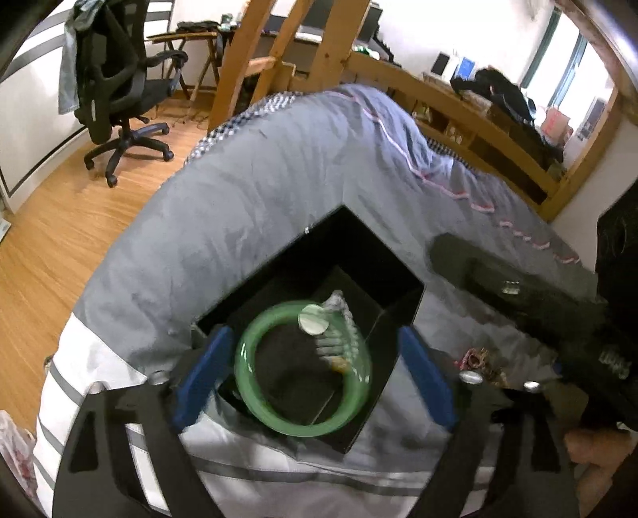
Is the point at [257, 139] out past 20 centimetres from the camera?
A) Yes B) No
A
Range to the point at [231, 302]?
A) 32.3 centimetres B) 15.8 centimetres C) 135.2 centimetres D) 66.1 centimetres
B
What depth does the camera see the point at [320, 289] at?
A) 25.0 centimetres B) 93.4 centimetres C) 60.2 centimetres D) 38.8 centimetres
A
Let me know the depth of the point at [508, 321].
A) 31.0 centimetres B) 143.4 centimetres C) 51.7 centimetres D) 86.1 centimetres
A
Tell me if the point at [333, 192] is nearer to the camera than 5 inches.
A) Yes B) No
B
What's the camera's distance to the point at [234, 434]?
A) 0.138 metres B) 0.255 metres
A
